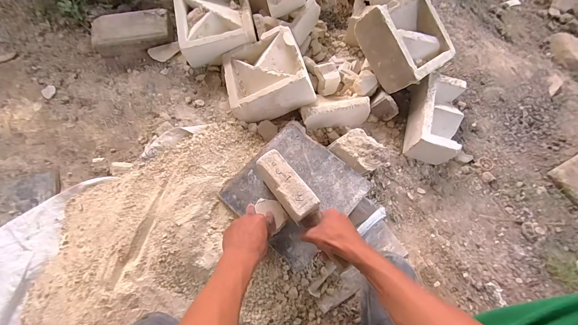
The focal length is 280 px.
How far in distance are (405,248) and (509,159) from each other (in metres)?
0.37

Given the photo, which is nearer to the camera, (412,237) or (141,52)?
(412,237)

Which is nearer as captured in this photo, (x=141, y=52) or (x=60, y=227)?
(x=60, y=227)

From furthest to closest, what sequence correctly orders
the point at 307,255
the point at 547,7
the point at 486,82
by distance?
the point at 547,7 → the point at 486,82 → the point at 307,255

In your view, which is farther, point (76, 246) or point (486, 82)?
point (486, 82)

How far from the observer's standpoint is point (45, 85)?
0.77 m

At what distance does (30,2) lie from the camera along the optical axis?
0.89 meters

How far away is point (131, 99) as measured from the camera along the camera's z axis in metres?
0.76

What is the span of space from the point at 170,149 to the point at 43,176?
308mm

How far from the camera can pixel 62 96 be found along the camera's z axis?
2.507 feet

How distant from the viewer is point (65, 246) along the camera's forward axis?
610 mm

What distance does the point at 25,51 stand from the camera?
819mm

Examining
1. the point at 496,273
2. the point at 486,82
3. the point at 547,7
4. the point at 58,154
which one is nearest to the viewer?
the point at 496,273

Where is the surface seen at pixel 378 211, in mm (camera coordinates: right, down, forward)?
(204, 111, 632)

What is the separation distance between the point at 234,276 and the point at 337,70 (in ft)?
1.91

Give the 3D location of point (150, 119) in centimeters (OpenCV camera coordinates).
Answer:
(-36.4, -11.3, 73.3)

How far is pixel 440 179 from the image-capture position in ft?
2.33

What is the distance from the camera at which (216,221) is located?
0.59m

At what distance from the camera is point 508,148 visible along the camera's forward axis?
2.393ft

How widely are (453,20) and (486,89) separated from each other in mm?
261

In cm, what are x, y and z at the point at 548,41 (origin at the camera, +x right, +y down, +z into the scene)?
(98.9, -46.1, 106.3)

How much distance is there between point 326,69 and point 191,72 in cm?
37.8

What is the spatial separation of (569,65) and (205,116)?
121.9cm
